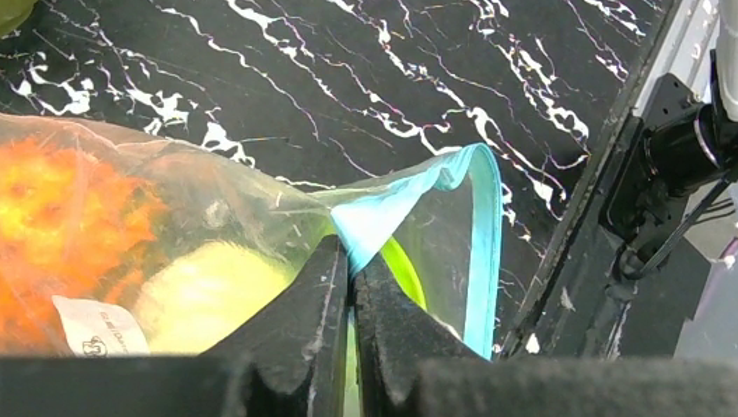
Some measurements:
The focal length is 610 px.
When the point at (602,128) and the point at (436,343) are compared by distance to the camera, the closer is the point at (436,343).
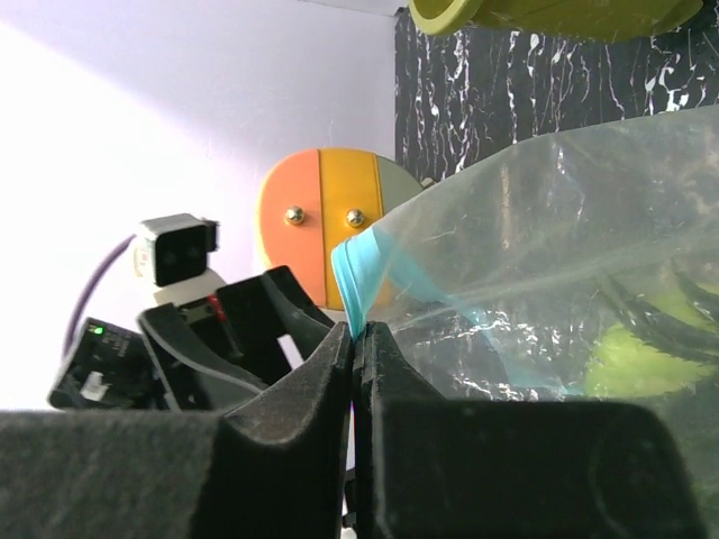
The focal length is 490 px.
When the point at (699,47) and the point at (54,350) are compared by distance to the camera, the closer is the point at (699,47).
